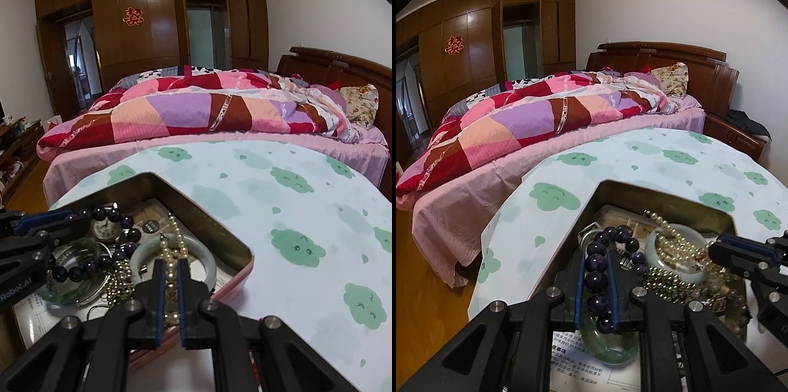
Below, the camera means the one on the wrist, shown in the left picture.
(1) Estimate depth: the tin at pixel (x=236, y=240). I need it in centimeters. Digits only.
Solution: 14.9
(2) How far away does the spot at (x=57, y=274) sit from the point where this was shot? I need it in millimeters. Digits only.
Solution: 124
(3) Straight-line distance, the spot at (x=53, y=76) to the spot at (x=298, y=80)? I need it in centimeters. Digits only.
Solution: 344.9
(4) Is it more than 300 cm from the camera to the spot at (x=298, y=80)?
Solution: No.
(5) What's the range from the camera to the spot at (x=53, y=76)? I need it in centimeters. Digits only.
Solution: 229.7
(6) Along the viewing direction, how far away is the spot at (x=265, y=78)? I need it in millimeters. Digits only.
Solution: 1145
